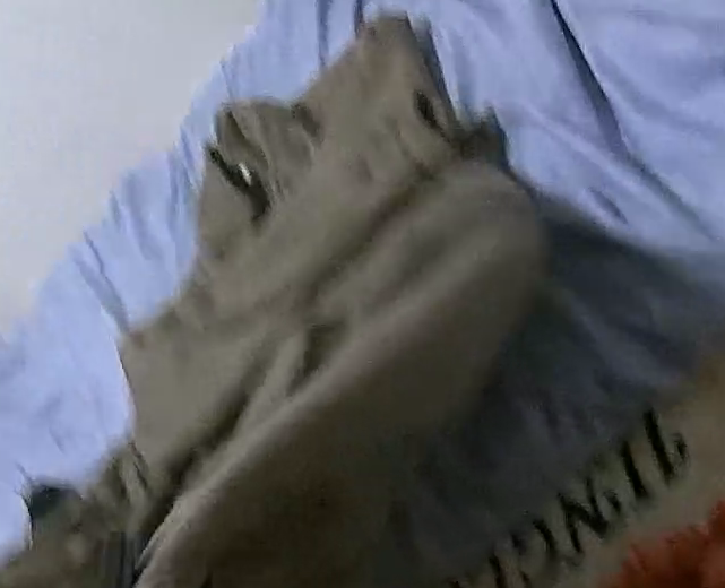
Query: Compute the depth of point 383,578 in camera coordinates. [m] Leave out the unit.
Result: 0.396
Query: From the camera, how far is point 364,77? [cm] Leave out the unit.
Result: 55.3
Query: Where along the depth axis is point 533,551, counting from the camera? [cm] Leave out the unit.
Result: 36.9
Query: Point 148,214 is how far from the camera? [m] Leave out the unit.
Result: 0.963
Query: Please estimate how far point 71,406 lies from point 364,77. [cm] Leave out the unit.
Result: 68.5
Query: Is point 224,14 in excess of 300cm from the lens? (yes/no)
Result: no
